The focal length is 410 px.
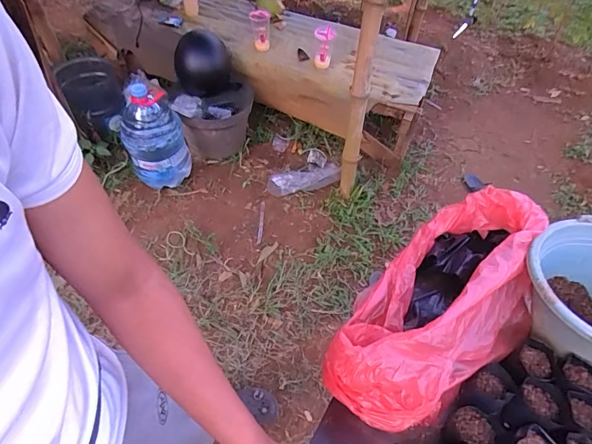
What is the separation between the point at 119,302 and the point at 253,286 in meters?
1.194

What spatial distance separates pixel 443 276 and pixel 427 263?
35 millimetres

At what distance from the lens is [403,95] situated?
5.743 feet

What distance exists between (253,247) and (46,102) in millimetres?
1424

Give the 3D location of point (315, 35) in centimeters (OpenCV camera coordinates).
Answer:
(9.0, -84.9, 186.6)

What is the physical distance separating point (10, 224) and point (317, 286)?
1390mm

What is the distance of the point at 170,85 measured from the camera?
2181mm

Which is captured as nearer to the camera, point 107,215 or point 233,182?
point 107,215

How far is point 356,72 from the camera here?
54.70 inches

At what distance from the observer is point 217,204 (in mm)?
1809

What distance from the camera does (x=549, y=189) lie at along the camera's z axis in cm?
205.4

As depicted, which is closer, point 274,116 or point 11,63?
point 11,63

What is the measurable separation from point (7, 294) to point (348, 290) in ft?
4.546

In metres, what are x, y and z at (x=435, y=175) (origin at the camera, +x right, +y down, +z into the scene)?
(0.685, -0.230, 2.002)

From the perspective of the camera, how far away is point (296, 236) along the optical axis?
67.29 inches

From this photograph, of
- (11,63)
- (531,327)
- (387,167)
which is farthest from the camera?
(387,167)

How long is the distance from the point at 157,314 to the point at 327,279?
1232 millimetres

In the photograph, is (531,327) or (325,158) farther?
(325,158)

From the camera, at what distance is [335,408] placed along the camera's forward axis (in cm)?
62.5

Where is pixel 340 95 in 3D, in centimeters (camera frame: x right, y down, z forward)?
(19.4, -55.6, 179.4)

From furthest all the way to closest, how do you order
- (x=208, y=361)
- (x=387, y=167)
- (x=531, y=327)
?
1. (x=387, y=167)
2. (x=531, y=327)
3. (x=208, y=361)

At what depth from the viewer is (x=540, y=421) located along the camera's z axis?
0.564 metres

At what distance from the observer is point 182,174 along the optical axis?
75.66 inches
